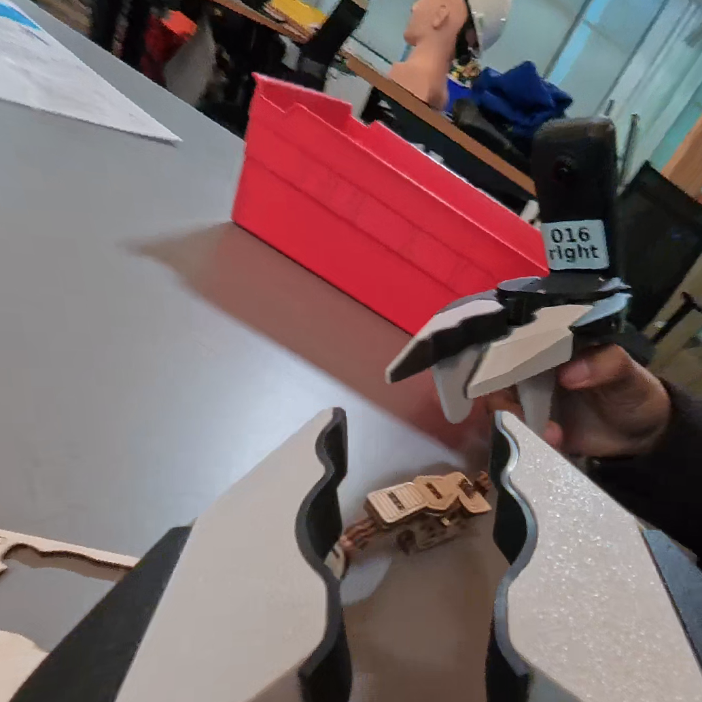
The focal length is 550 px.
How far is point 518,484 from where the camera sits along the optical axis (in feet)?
0.321

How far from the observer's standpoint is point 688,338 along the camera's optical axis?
3.897 m

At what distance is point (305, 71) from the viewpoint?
3798mm

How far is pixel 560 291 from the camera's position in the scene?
303 mm

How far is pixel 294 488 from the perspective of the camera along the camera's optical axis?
0.334ft

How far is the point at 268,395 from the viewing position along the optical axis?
30.0 centimetres

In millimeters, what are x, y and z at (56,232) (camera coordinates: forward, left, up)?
(350, 158, 57)

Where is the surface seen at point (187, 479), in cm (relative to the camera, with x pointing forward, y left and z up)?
(22.3, 6.3, -5.4)

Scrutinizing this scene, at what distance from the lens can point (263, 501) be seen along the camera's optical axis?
99mm

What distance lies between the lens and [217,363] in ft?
1.004

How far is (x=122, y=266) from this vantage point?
35.0cm
